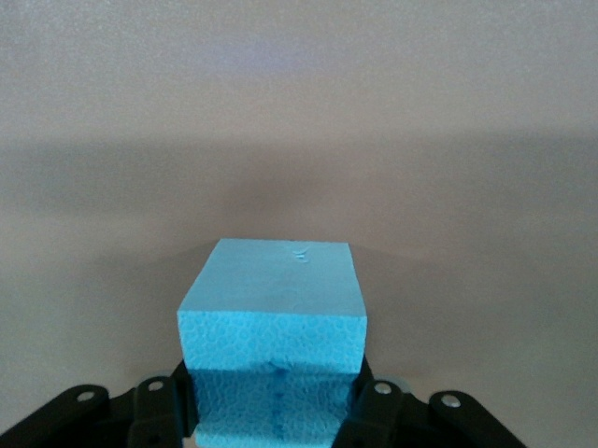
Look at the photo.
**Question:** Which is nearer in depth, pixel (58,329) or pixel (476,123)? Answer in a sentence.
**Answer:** Looking at pixel (58,329) and pixel (476,123), what sits nearer the lens is pixel (476,123).

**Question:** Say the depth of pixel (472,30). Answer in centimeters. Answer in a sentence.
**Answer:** The camera is separated from pixel (472,30) by 13 cm.

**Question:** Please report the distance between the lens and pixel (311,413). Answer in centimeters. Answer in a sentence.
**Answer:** Looking through the camera, pixel (311,413) is about 12 cm away.

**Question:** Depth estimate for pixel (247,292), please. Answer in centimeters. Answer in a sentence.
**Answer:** In camera coordinates, pixel (247,292) has a depth of 12 cm.

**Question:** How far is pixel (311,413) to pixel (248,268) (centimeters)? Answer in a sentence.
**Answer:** Going straight from pixel (311,413) to pixel (248,268) covers 6 cm.

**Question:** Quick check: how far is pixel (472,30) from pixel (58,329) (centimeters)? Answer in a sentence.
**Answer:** Between pixel (472,30) and pixel (58,329), the distance is 23 cm.

